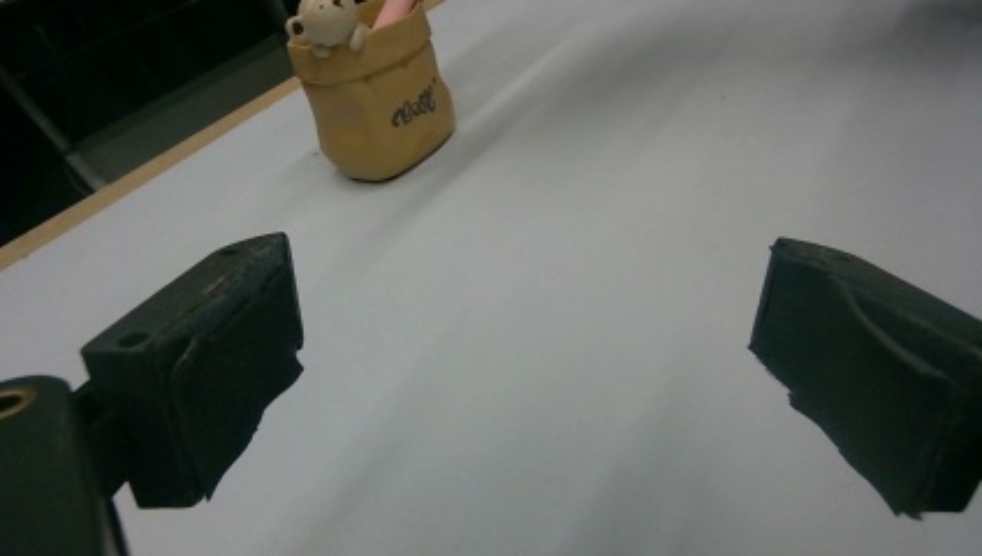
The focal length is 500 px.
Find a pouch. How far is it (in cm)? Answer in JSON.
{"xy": [376, 91], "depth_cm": 26.2}
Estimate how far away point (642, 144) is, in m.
0.265
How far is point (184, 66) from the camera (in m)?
1.544
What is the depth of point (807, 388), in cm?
7.8
